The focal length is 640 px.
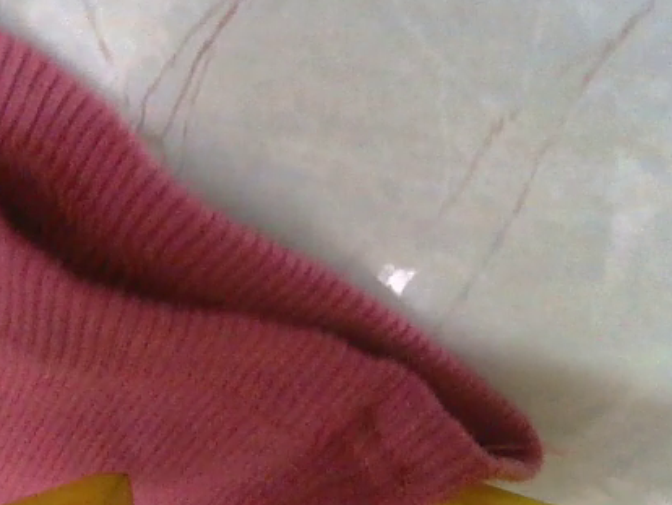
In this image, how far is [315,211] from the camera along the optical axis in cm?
7.2

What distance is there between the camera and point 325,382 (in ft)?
0.262

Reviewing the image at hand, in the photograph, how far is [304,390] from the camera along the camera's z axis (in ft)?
0.264

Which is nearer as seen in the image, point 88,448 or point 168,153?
point 168,153

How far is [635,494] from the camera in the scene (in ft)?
0.314

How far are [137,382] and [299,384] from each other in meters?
0.022

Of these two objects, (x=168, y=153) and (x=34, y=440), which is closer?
(x=168, y=153)

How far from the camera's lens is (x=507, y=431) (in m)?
0.087

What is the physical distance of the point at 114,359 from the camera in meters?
0.079

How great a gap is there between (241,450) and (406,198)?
4.3 centimetres

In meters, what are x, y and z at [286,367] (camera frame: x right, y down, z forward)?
(-0.006, 0.014, 0.079)

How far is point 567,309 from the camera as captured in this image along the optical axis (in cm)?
7.8

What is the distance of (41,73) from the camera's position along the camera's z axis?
0.205ft

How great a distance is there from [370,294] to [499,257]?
1.5cm

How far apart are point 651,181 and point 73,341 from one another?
0.068 meters

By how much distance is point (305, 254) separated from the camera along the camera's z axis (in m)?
0.075

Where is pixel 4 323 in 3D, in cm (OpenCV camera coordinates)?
(-4.3, 0.9, 7.7)

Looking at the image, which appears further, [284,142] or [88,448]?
[88,448]

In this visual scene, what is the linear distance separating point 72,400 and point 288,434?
0.031 meters

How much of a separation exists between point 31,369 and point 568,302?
0.226 ft

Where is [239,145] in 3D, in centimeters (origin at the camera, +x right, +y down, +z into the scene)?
(-1.0, -1.1, 6.8)
